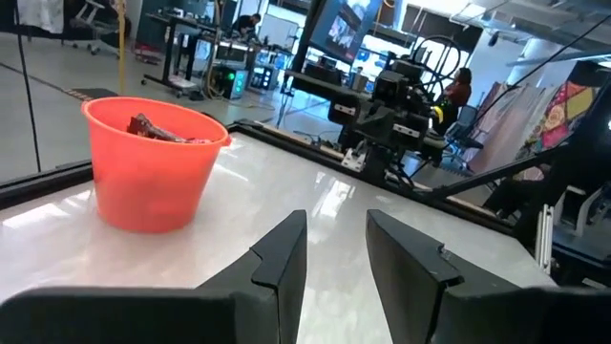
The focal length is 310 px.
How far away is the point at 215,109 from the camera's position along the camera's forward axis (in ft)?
12.332

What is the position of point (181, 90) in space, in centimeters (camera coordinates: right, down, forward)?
(-157.4, -105.8, 384.0)

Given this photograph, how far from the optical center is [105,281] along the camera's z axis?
0.288 m

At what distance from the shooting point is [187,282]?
12.54 inches

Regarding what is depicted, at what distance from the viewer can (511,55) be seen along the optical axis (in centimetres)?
520.7

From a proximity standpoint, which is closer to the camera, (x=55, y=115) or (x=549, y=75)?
(x=55, y=115)

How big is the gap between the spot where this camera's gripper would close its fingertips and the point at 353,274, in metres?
0.336

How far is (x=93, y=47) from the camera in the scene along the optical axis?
4573 mm

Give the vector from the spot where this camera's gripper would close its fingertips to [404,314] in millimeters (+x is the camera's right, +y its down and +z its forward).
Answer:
(13, 15, -34)

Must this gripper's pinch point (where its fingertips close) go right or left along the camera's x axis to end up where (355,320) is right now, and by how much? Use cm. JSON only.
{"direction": "right", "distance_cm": 4.3}

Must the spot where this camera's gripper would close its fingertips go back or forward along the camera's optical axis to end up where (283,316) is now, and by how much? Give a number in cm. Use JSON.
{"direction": "back", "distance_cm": 4.6}

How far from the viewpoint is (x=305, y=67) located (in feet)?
4.367

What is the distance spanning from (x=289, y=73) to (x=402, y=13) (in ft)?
15.337

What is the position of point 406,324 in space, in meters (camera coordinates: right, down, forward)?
(0.024, 0.036, 0.075)

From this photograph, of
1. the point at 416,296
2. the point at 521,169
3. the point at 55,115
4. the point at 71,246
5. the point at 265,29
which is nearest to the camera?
the point at 416,296

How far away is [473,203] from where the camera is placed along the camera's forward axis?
0.837m

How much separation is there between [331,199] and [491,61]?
596.7 centimetres

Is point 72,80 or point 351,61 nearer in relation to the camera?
point 351,61

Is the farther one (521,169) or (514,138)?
(514,138)

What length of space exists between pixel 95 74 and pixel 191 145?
169.24 inches

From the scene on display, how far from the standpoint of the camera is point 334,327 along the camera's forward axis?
12.80 inches

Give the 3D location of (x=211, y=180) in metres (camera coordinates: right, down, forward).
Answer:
(-0.168, 0.008, 0.537)

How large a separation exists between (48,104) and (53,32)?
7.624 ft

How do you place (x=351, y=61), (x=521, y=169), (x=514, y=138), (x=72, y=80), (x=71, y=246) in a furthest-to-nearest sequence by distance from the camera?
1. (x=514, y=138)
2. (x=72, y=80)
3. (x=351, y=61)
4. (x=521, y=169)
5. (x=71, y=246)

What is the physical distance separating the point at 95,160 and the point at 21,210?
0.370ft

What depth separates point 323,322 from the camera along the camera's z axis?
0.327 meters

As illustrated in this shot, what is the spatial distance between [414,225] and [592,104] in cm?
44.8
